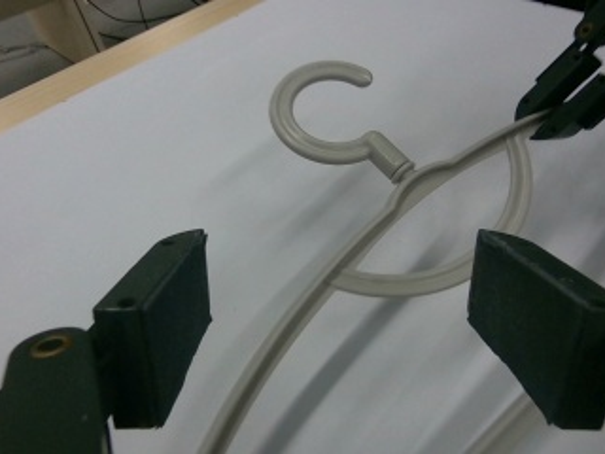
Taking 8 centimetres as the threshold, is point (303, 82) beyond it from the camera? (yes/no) Yes
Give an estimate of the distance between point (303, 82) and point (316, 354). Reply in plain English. I'd say 13.3 centimetres.
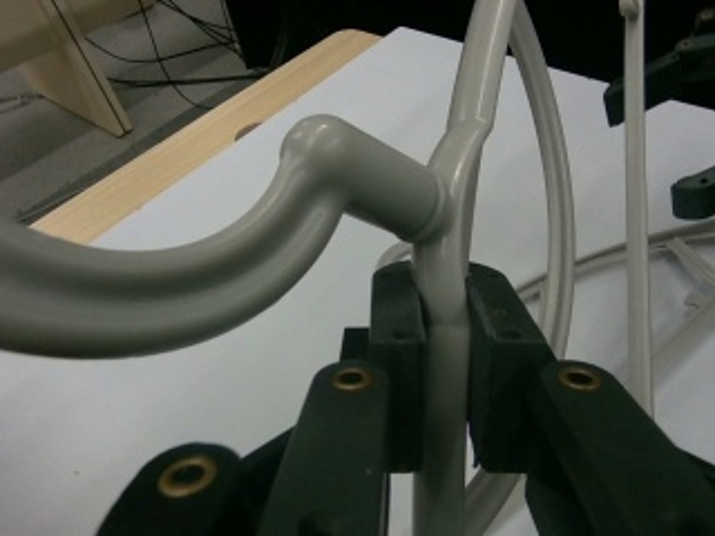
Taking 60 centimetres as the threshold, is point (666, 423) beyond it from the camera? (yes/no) No
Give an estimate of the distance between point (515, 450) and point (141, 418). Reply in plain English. I'd say 28.7 centimetres.
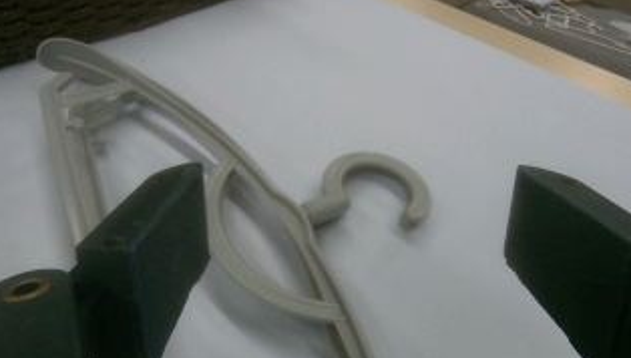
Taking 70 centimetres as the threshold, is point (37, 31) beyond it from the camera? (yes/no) No
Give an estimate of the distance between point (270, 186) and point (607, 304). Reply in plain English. I'd say 19.8 centimetres.
